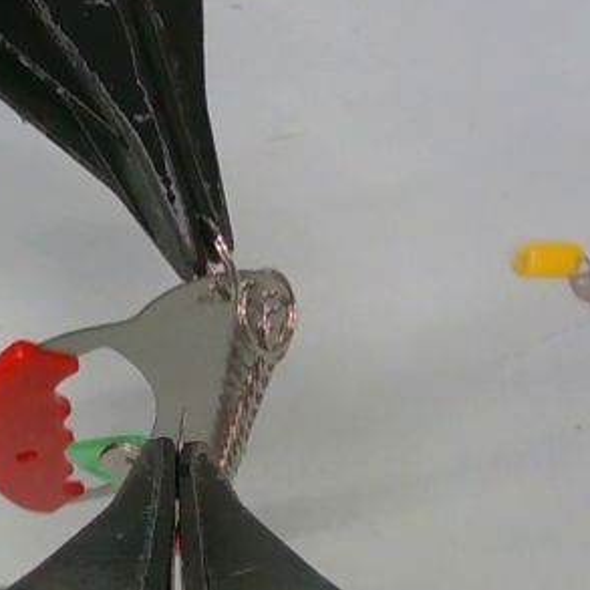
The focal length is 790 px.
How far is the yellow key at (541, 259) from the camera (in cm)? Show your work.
True span: about 4.8 cm
Opposite edges: (514, 259), (584, 259)
Span in the image = 584 - 514 = 70 px
Depth = focal length * true span / span in the image = 790 * 4.8 / 70 = 54.2 cm
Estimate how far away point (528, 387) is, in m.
0.469
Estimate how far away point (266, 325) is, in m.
0.208
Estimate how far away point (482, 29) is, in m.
0.638
